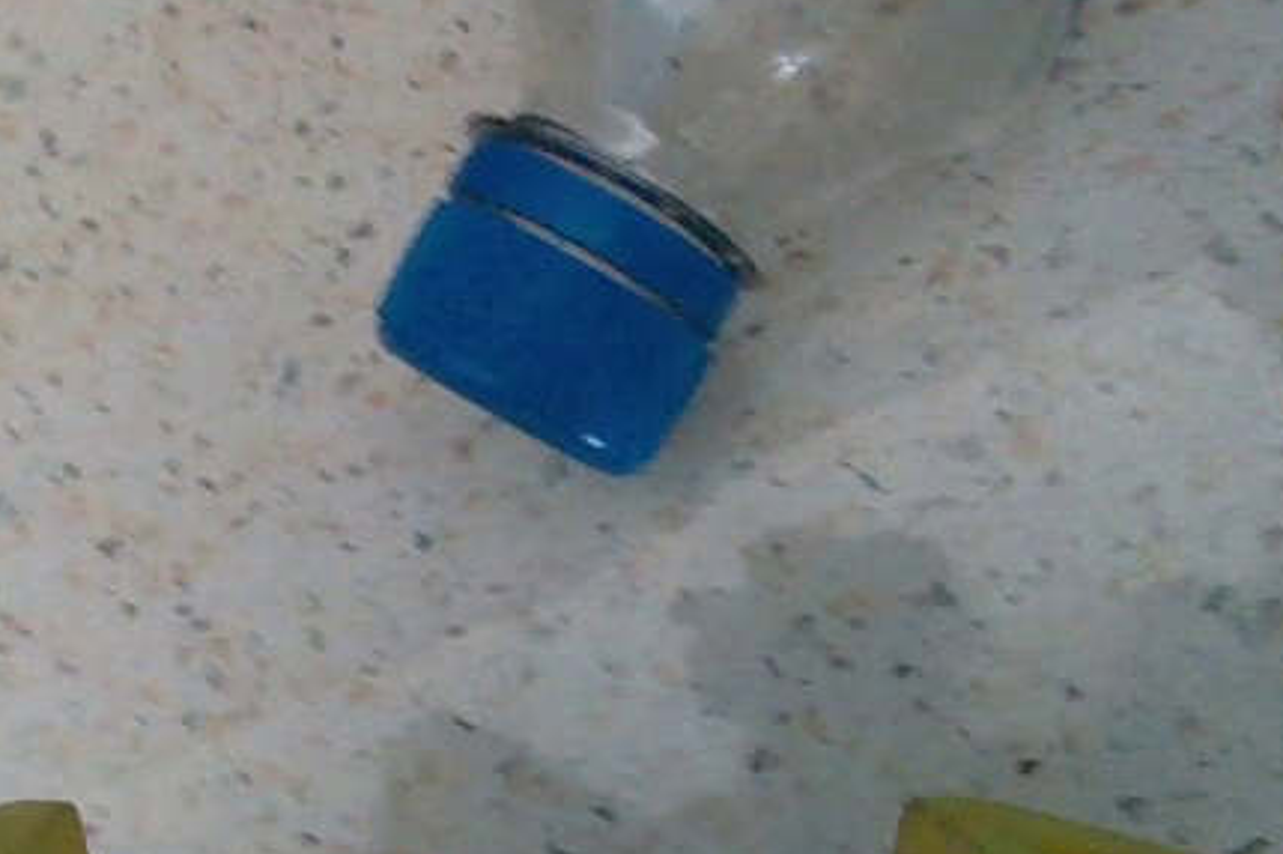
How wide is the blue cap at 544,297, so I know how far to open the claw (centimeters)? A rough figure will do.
3 cm

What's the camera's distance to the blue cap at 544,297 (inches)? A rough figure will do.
4 in

